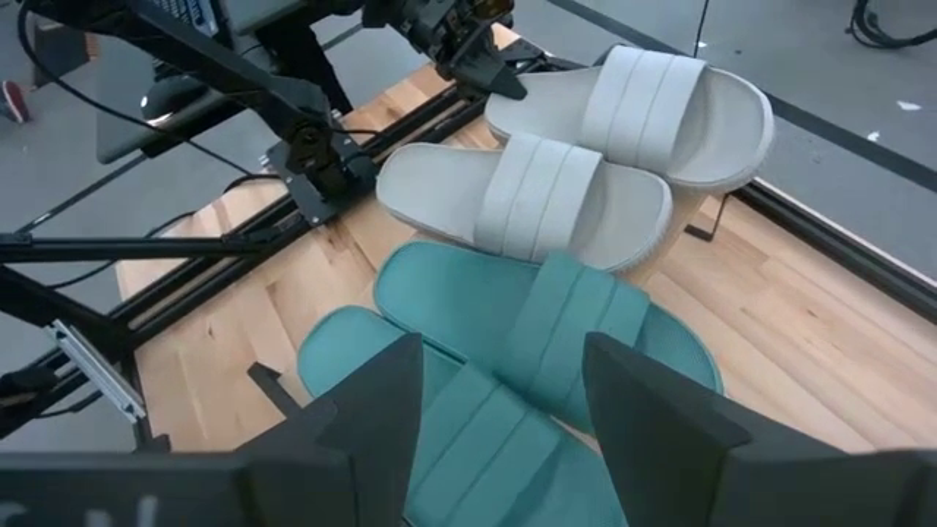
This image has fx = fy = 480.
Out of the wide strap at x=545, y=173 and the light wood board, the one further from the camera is the light wood board.
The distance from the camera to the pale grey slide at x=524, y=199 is 356 millimeters.
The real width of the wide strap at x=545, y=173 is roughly 71 millimeters.
